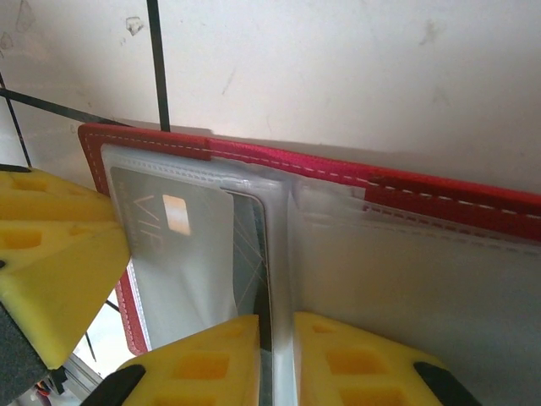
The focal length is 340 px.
Query: point <407, 221> vs point <201, 210>, which is further away
Result: point <201, 210>
Query: If you measured straight from point <201, 210> to point <323, 28> with a ruler, what would you get?
Result: about 2.0 in
Query: i need the depth for point <323, 28>
Result: about 2.4 in
Query: For this image, determine the depth of point <340, 134>.
Result: about 2.6 in
Query: Depth reading at point <307, 127>?
Result: about 2.8 in
